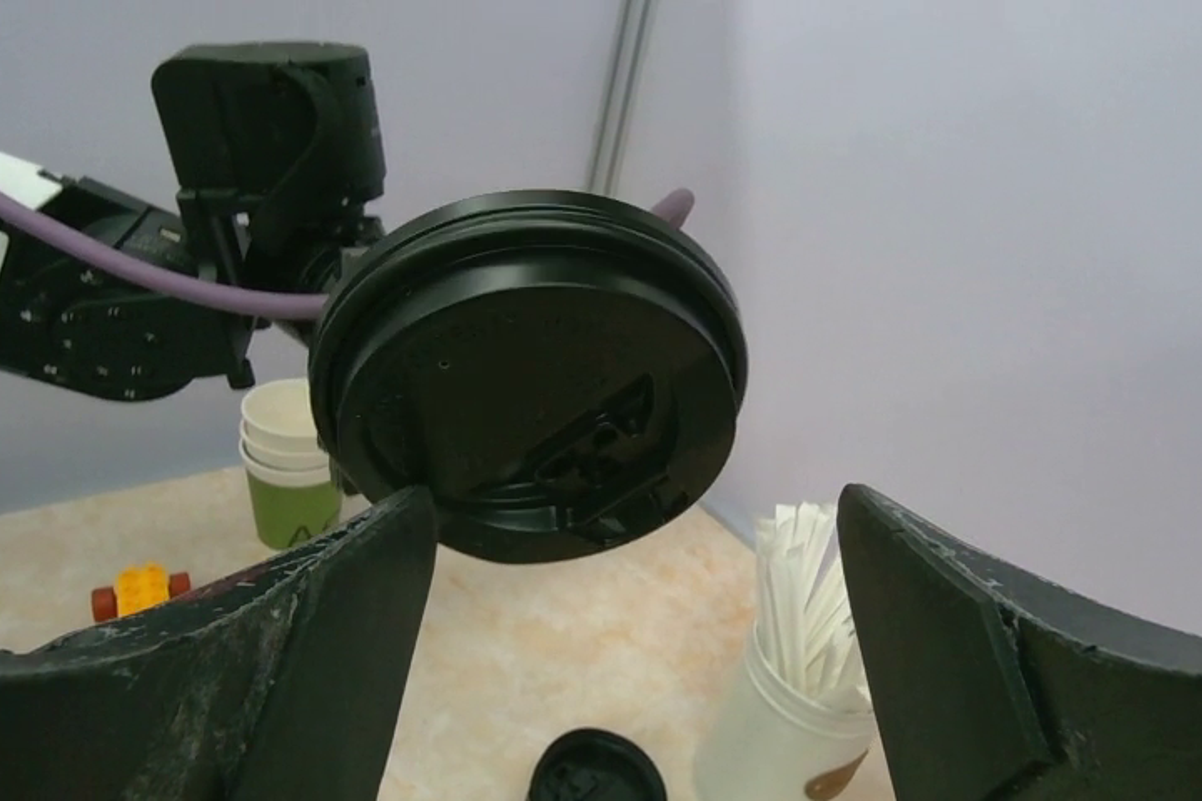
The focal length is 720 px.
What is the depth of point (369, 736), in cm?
11.1
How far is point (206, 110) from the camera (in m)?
0.246
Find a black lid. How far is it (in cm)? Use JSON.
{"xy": [530, 376], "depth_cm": 13.1}
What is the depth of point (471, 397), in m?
0.133
